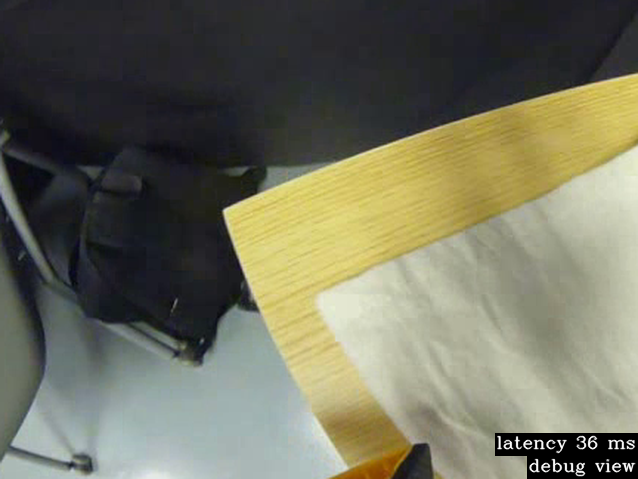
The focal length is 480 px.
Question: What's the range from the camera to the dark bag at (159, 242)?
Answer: 0.693 m

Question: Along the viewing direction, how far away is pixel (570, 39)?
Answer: 0.523 m

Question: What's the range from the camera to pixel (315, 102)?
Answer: 0.716 m

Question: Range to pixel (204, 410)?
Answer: 0.782 m

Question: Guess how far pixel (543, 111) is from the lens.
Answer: 0.175 m

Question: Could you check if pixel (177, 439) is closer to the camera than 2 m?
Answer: Yes

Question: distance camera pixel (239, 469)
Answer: 0.740 m

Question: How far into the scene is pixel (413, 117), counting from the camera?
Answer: 0.776 m

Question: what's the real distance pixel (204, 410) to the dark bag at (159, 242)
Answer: 0.329 m

